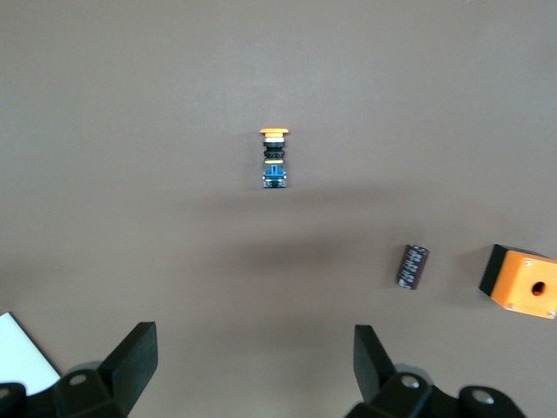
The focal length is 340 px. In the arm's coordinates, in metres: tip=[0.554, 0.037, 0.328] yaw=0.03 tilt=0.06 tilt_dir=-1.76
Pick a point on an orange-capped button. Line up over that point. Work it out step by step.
Orange-capped button: at (274, 156)
Going straight down, the gripper lands at: (274, 210)
Offset right in the image ~ 0.002 m
Offset up in the image ~ 0.079 m
Image right, in the arm's axes = (cos(yaw), sin(yaw)) = (cos(0.03), sin(0.03)) = (1.000, 0.030)
Image up, in the arm's axes = (-sin(yaw), cos(yaw)) = (-0.030, 1.000)
Move = offset right * image right + offset up * image up = 0.002 * (1.000, 0.030) + 0.079 * (-0.030, 1.000) = (0.000, 0.079) m
Target = tip + move = (0.554, 0.037) + (0.000, 0.079) = (0.554, 0.116) m
Length of the move = sqrt(0.000**2 + 0.079**2) = 0.079 m
Lined up to begin with (within 0.02 m)? 0.079 >= 0.02, so no
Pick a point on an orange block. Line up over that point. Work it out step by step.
Orange block: at (520, 280)
Going straight down, the gripper lands at: (274, 210)
Offset right in the image ~ 0.336 m
Offset up in the image ~ -0.090 m
Image right, in the arm's axes = (cos(yaw), sin(yaw)) = (cos(0.03), sin(0.03)) = (1.000, 0.030)
Image up, in the arm's axes = (-sin(yaw), cos(yaw)) = (-0.030, 1.000)
Move = offset right * image right + offset up * image up = 0.336 * (1.000, 0.030) + (-0.090) * (-0.030, 1.000) = (0.339, -0.080) m
Target = tip + move = (0.554, 0.037) + (0.339, -0.080) = (0.893, -0.043) m
Length of the move = sqrt(0.339**2 + (-0.080)**2) = 0.348 m
Lined up to begin with (within 0.02 m)? 0.348 >= 0.02, so no
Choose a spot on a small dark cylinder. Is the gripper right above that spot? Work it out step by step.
Small dark cylinder: at (412, 266)
Going straight down, the gripper lands at: (274, 210)
Offset right in the image ~ 0.203 m
Offset up in the image ~ -0.083 m
Image right, in the arm's axes = (cos(yaw), sin(yaw)) = (cos(0.03), sin(0.03)) = (1.000, 0.030)
Image up, in the arm's axes = (-sin(yaw), cos(yaw)) = (-0.030, 1.000)
Move = offset right * image right + offset up * image up = 0.203 * (1.000, 0.030) + (-0.083) * (-0.030, 1.000) = (0.205, -0.077) m
Target = tip + move = (0.554, 0.037) + (0.205, -0.077) = (0.759, -0.040) m
Length of the move = sqrt(0.205**2 + (-0.077)**2) = 0.219 m
Lined up (within 0.02 m)? 0.219 >= 0.02, so no
